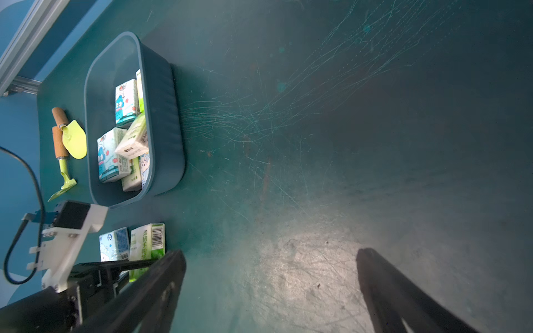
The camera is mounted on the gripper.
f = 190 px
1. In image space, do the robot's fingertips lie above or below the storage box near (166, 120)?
The robot's fingertips appear below the storage box near (166, 120) in the picture.
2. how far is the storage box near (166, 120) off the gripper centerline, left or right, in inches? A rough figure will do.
6 inches to the left to line up with the storage box near (166, 120).
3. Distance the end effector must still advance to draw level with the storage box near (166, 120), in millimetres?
216 millimetres in the pointing direction.
